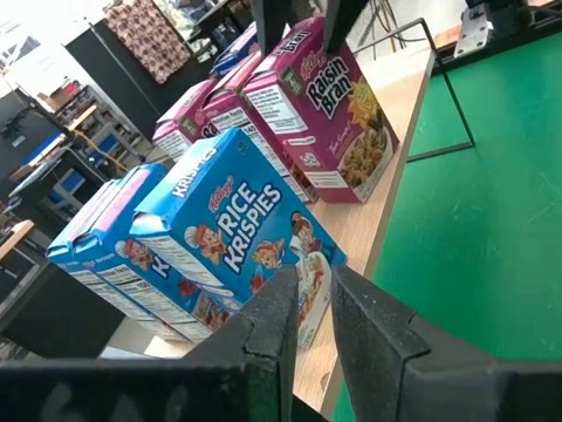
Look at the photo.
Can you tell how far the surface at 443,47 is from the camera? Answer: 69.5 cm
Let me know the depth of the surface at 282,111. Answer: 25.6 cm
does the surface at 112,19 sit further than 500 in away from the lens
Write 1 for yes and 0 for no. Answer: 0
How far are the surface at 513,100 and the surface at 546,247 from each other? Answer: 25.5 cm
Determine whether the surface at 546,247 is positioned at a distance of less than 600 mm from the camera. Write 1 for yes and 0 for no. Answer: 1
